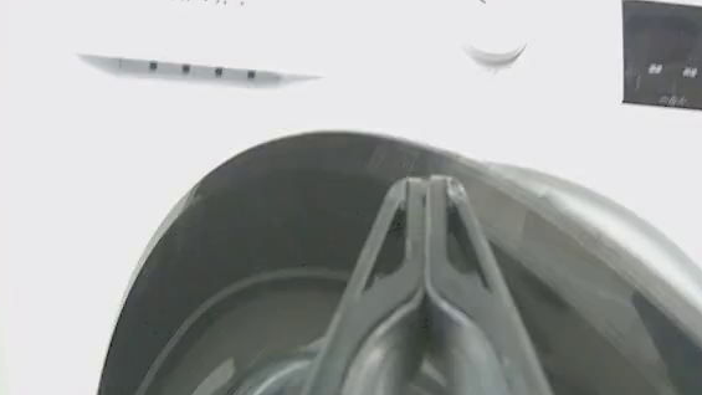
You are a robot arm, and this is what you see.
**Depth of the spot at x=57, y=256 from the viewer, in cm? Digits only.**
43

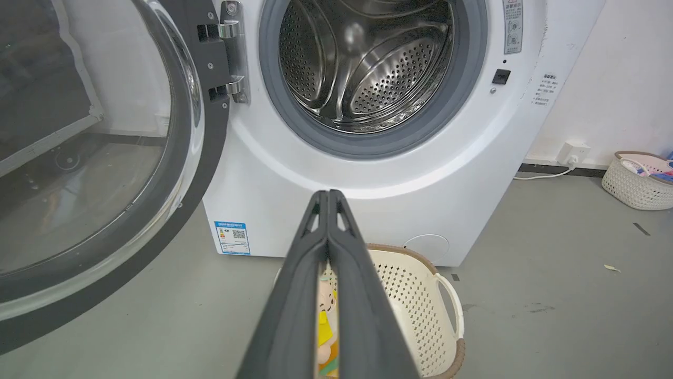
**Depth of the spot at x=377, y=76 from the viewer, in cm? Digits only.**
73

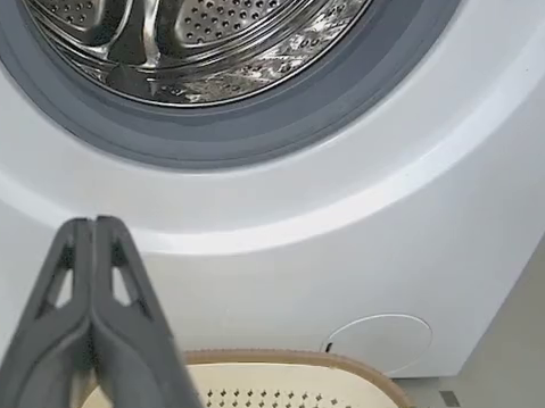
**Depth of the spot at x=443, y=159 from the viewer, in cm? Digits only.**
49

